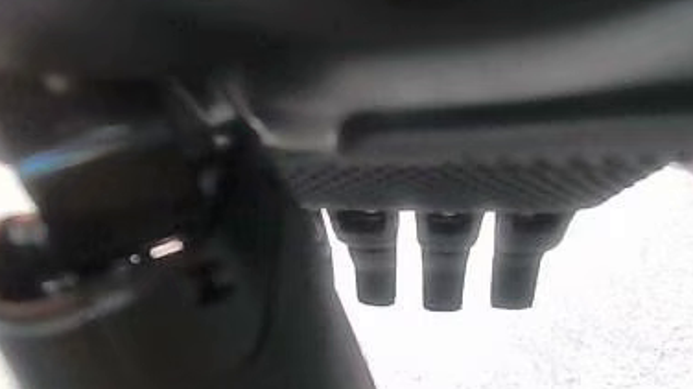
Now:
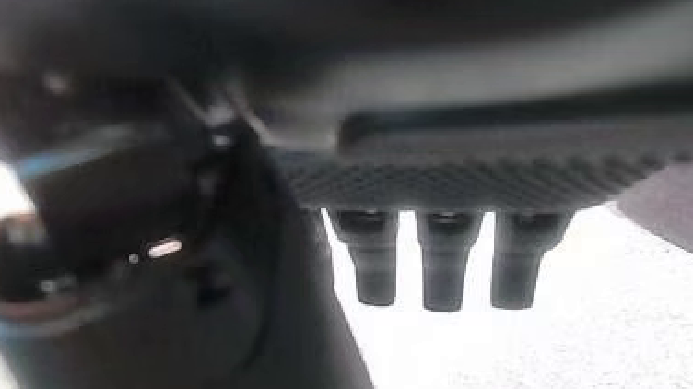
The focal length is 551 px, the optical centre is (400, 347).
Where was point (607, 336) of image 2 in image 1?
[673, 290]
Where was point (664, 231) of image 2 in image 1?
out of view
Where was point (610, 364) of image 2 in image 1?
[679, 318]
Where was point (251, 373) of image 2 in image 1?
on the gripper
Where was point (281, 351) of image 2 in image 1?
on the gripper
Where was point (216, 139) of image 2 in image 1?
on the gripper
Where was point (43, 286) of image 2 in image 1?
on the gripper
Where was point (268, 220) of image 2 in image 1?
on the gripper
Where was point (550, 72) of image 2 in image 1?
on the gripper
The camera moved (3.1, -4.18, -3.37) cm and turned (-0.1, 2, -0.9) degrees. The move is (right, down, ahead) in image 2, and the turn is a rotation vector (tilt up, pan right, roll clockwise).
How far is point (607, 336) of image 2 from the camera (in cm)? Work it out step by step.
In image 1: (673, 290)
Lens distortion: small
With the camera's turn undone = (673, 290) rotated by (0.1, -2, 0.9) degrees = (650, 294)
Parallax in x = 650 - 607 = 43 px
Pixels from centre = 650 - 400 = 250 px
Depth = (focal length * move right - pixels from centre * move ahead) / parallax = (551 * 3.1 - 250 * (-3.37)) / 43 = (1708.1 - (-842.5)) / 43 = 2550.6 / 43 = 59.3 cm
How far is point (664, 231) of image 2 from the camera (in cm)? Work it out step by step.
In image 1: out of view, so can't triangulate
Depth ≈ 66.3 cm
